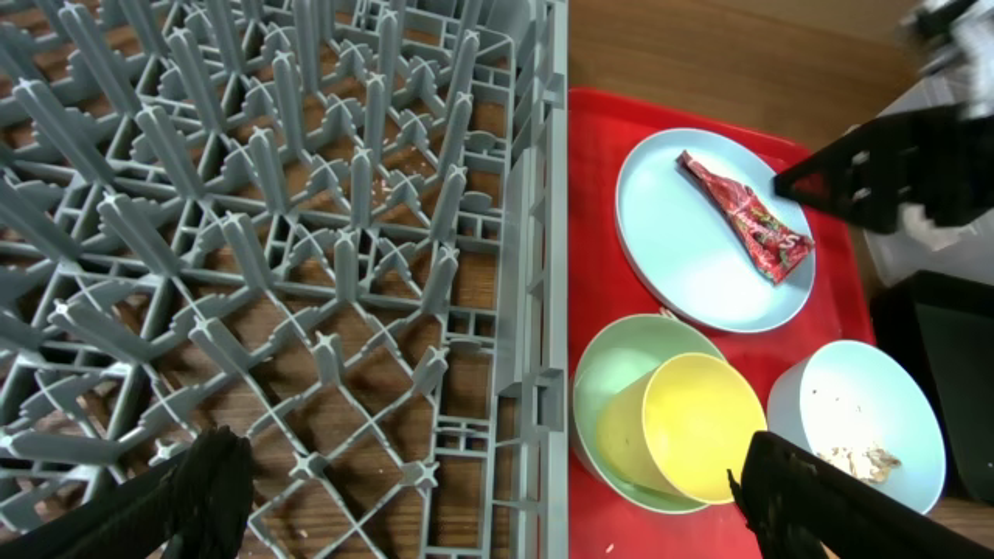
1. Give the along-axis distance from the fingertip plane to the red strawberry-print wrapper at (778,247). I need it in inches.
12.6 inches ahead.
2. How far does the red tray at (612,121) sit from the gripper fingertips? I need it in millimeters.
408 millimeters from the fingertips.
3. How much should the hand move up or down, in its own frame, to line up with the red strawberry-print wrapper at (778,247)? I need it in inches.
Shift 3.5 inches down.
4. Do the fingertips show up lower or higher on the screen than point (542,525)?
The fingertips are higher in the photo.
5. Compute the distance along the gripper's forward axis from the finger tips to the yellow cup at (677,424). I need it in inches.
Approximately 6.9 inches.
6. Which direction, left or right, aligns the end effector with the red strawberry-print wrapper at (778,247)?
For the red strawberry-print wrapper at (778,247), it's right.
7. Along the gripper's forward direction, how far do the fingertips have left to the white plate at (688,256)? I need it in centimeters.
30.6 centimeters from the fingertips.
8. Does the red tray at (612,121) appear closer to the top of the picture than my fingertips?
Yes.
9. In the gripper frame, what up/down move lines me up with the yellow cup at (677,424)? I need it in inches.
The up/down move of the end effector in its own frame that lines it up with the yellow cup at (677,424) is 5.9 inches down.
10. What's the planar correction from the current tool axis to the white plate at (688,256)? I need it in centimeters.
It's 15.5 centimeters right and 9.0 centimeters down in the gripper's frame.
